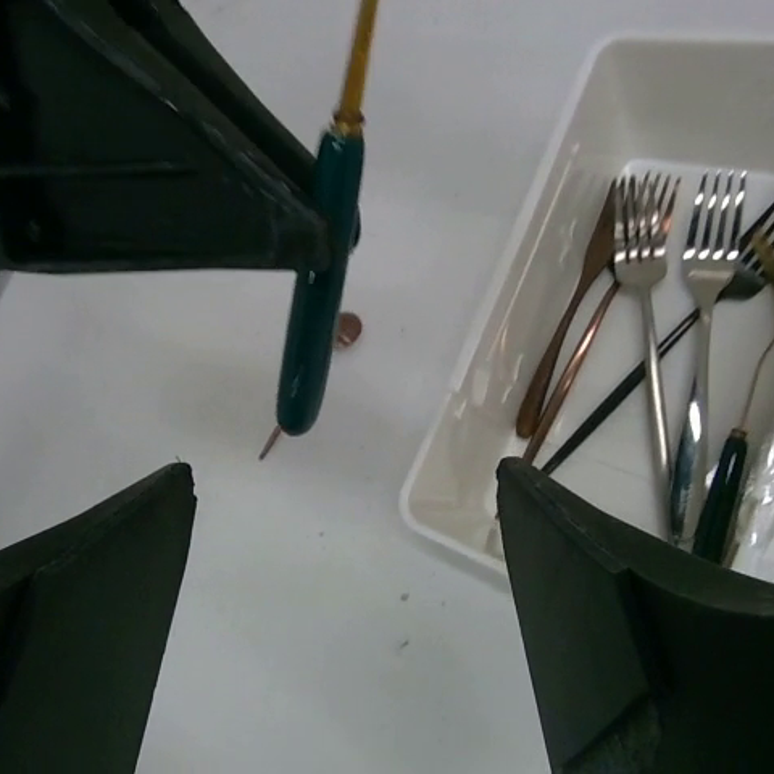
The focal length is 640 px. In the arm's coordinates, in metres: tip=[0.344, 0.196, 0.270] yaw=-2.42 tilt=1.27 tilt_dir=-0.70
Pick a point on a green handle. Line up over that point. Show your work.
Green handle: at (341, 153)
Where the gripper would land: (545, 566)
Gap right in the picture ≈ 0.014 m (measured in the arm's xy plane; from this camera angle, the point appears left of the landing spot)
Gap up in the picture ≈ 0.066 m
Picture right, in the arm's axes = (cos(yaw), sin(yaw)) = (cos(-2.42), sin(-2.42)) = (-0.751, -0.661)
Picture up, in the arm's axes = (-sin(yaw), cos(yaw)) = (0.661, -0.751)
Move = gap right * picture right + gap up * picture up = 0.014 * (-0.751, -0.661) + 0.066 * (0.661, -0.751) = (0.033, -0.059) m
Goal = tip + move = (0.344, 0.196) + (0.033, -0.059) = (0.377, 0.137) m
Distance to move = sqrt(0.033^2 + (-0.059)^2) = 0.068 m
Lined up to begin with (within 0.02 m)? 0.068 >= 0.02, so no
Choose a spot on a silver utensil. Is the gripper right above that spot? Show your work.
Silver utensil: at (645, 202)
Where the gripper would land: (545, 566)
Gap right in the picture ≈ 0.084 m
Gap up in the picture ≈ 0.197 m
Picture right, in the arm's axes = (cos(yaw), sin(yaw)) = (cos(-2.42), sin(-2.42)) = (-0.751, -0.661)
Picture up, in the arm's axes = (-sin(yaw), cos(yaw)) = (0.661, -0.751)
Move = gap right * picture right + gap up * picture up = 0.084 * (-0.751, -0.661) + 0.197 * (0.661, -0.751) = (0.067, -0.203) m
Goal = tip + move = (0.344, 0.196) + (0.067, -0.203) = (0.411, -0.007) m
Distance to move = sqrt(0.067^2 + (-0.203)^2) = 0.214 m
Lined up (within 0.02 m)? 0.214 >= 0.02, so no
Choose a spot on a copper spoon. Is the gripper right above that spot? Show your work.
Copper spoon: at (352, 331)
Where the gripper would land: (545, 566)
Gap right in the picture ≈ -0.114 m
Gap up in the picture ≈ 0.164 m
Picture right, in the arm's axes = (cos(yaw), sin(yaw)) = (cos(-2.42), sin(-2.42)) = (-0.751, -0.661)
Picture up, in the arm's axes = (-sin(yaw), cos(yaw)) = (0.661, -0.751)
Move = gap right * picture right + gap up * picture up = -0.114 * (-0.751, -0.661) + 0.164 * (0.661, -0.751) = (0.194, -0.048) m
Goal = tip + move = (0.344, 0.196) + (0.194, -0.048) = (0.538, 0.148) m
Distance to move = sqrt(0.194^2 + (-0.048)^2) = 0.200 m
Lined up (within 0.02 m)? 0.200 >= 0.02, so no
